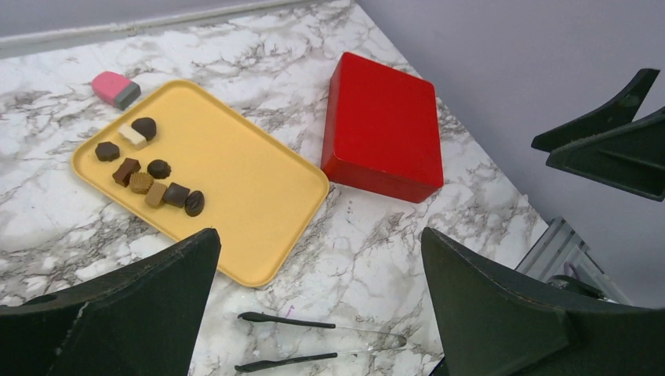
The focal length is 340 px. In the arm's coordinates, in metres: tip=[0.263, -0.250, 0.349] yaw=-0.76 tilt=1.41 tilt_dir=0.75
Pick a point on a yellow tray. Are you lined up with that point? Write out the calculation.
Yellow tray: pixel (264, 187)
Going straight down, the gripper lands at: (235, 335)
Gap right in the picture ≈ 0.014 m
Gap up in the picture ≈ 0.210 m
Picture right, in the arm's axes = (cos(yaw), sin(yaw)) = (cos(-0.76), sin(-0.76)) = (0.725, -0.689)
Picture up, in the arm's axes = (-sin(yaw), cos(yaw)) = (0.689, 0.725)
Move = gap right × picture right + gap up × picture up = 0.014 × (0.725, -0.689) + 0.210 × (0.689, 0.725) = (0.155, 0.143) m
New position = tip + move = (0.263, -0.250) + (0.155, 0.143) = (0.418, -0.107) m
Distance to move = √(0.155² + 0.143²) = 0.211 m
Lined up (within 0.02 m)? 0.211 ≥ 0.02, so no
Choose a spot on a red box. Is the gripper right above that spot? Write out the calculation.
Red box: pixel (382, 142)
Going straight down, the gripper lands at: (235, 335)
Gap right in the picture ≈ 0.186 m
Gap up in the picture ≈ 0.293 m
Picture right, in the arm's axes = (cos(yaw), sin(yaw)) = (cos(-0.76), sin(-0.76)) = (0.725, -0.689)
Picture up, in the arm's axes = (-sin(yaw), cos(yaw)) = (0.689, 0.725)
Move = gap right × picture right + gap up × picture up = 0.186 × (0.725, -0.689) + 0.293 × (0.689, 0.725) = (0.337, 0.084) m
New position = tip + move = (0.263, -0.250) + (0.337, 0.084) = (0.600, -0.166) m
Distance to move = √(0.337² + 0.084²) = 0.347 m
Lined up (within 0.02 m)? 0.347 ≥ 0.02, so no
